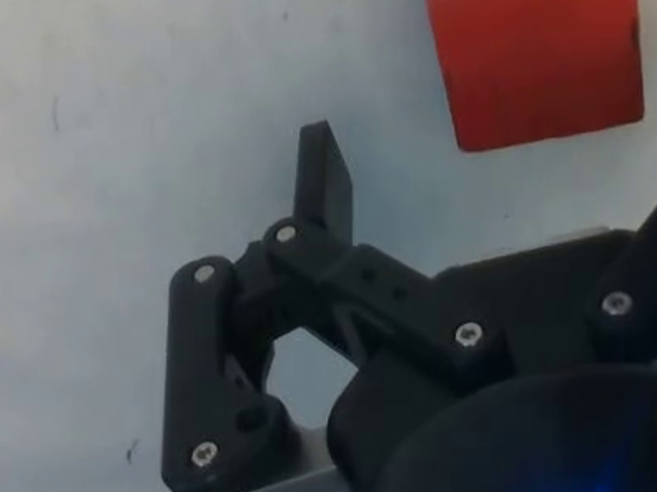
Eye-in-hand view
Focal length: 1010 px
[INFO] the point at (19,62) depth from viewpoint (inches): 12.2
[INFO] range to the point at (2,221) (inches): 13.9
[INFO] camera depth of the point at (484,42) (inches): 9.5
[INFO] measured depth of the point at (237,20) (inches): 11.7
[INFO] the point at (62,466) camera distance (inches): 17.7
[INFO] the point at (434,137) vs the point at (504,0) farther: point at (434,137)
[INFO] measured distance the point at (504,0) to the point at (2,221) (inches): 7.8
